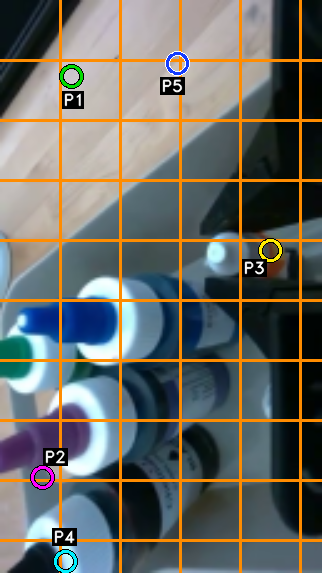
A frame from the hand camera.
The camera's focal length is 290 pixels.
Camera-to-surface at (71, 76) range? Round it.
11 inches

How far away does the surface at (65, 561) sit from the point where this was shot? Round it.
3 inches

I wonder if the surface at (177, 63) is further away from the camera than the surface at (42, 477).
yep

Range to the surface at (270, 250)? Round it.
4 inches

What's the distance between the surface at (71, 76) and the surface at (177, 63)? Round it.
5 inches

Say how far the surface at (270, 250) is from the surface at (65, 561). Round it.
4 inches

